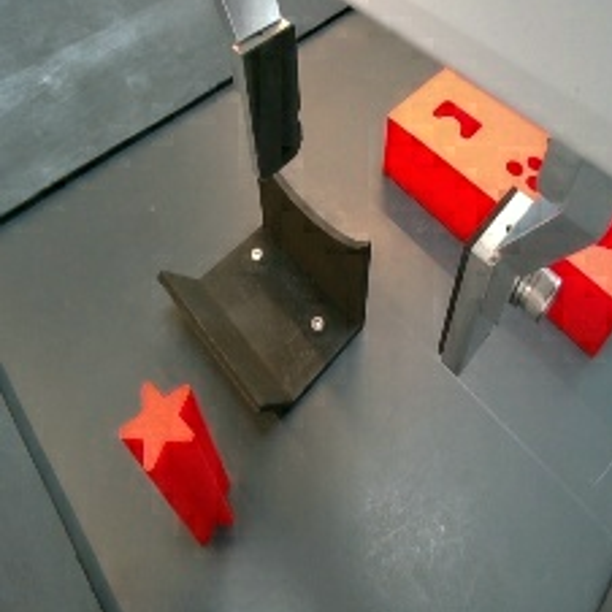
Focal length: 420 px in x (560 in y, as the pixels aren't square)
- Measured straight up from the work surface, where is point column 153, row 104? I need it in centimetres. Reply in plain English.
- It's 1.6 centimetres up.
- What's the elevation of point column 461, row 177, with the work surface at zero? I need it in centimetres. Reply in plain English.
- Its height is 4.6 centimetres.
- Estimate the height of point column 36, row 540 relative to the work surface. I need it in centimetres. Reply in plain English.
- It's 2.2 centimetres up.
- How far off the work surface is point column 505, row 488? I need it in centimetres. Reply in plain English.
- Its height is 0.0 centimetres.
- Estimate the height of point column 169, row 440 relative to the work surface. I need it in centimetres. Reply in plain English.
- Its height is 10.0 centimetres.
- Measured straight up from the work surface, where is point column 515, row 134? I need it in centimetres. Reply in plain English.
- It's 5.0 centimetres up.
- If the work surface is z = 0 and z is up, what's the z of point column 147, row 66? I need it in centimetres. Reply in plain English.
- It's 3.4 centimetres up.
